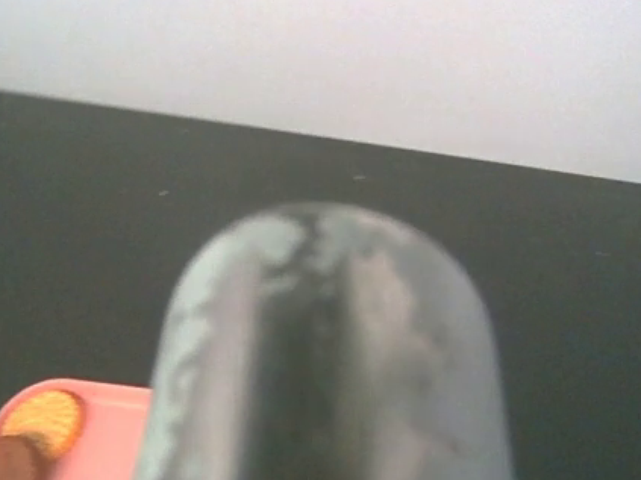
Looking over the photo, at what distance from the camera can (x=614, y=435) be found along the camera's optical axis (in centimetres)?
38.4

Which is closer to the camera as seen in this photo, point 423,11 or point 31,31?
point 423,11

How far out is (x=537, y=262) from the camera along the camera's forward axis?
0.490 metres

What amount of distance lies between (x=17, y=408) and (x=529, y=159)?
459 mm

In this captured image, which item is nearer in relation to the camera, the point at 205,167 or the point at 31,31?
the point at 205,167

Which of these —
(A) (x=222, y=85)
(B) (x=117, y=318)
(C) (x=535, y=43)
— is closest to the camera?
(B) (x=117, y=318)

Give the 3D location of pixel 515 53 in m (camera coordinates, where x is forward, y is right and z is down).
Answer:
(0.531, 0.159, -0.152)

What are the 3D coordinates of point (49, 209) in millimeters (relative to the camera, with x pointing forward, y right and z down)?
(583, -242, -27)

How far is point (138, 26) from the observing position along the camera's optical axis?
0.644m

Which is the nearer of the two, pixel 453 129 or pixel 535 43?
pixel 535 43

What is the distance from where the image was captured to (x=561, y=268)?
1.585ft

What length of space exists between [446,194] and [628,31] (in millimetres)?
184

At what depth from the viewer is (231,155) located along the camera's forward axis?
2.045 ft

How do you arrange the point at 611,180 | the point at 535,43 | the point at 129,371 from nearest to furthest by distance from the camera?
the point at 129,371 → the point at 535,43 → the point at 611,180

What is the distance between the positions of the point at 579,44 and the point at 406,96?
0.498ft

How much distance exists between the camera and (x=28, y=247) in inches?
21.61

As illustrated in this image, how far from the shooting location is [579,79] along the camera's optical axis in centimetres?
52.7

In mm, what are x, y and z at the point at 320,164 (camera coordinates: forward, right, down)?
(601, 0, -70)

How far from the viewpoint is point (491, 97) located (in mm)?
566

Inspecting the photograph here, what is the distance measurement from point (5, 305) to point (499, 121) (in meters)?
0.436

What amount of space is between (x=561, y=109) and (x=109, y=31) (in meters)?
0.444

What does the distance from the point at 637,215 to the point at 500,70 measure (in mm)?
160

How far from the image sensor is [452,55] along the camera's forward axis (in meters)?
0.551
